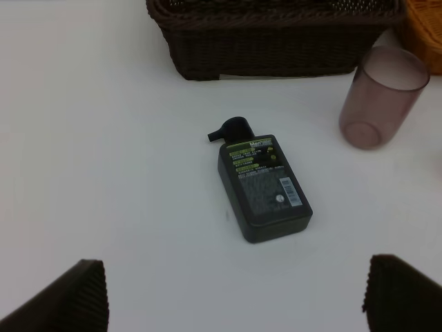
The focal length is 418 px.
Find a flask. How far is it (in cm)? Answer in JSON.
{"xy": [262, 186], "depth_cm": 39.6}
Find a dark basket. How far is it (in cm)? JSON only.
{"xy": [276, 49], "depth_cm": 49.6}
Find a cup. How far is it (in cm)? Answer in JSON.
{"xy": [381, 96], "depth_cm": 41.0}
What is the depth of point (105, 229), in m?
0.399
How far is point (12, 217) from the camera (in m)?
0.401
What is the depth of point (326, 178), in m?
0.454
